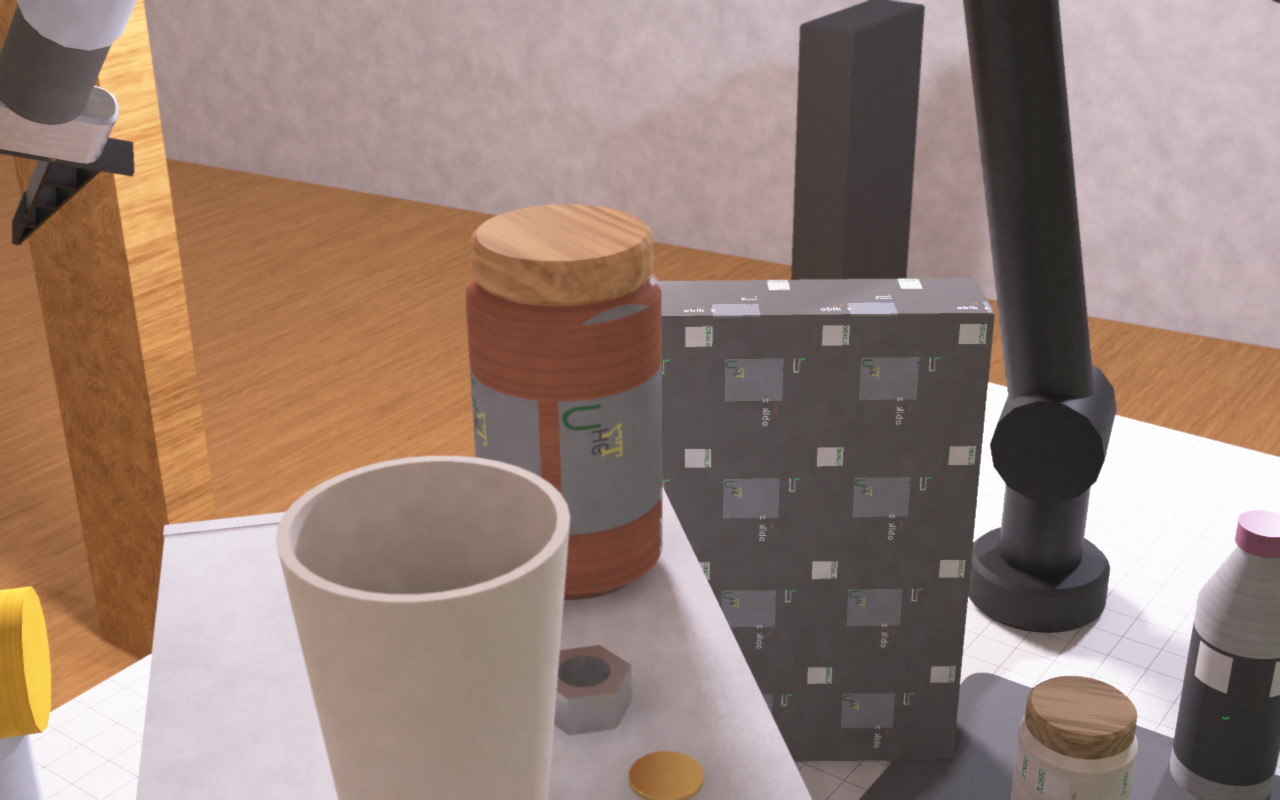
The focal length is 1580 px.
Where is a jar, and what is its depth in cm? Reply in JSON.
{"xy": [574, 376], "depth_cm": 50.3}
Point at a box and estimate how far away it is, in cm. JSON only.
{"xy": [834, 493], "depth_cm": 87.3}
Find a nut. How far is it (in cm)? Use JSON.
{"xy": [591, 690], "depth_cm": 47.5}
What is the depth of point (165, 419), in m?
2.264
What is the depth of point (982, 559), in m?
1.099
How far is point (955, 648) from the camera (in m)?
0.918
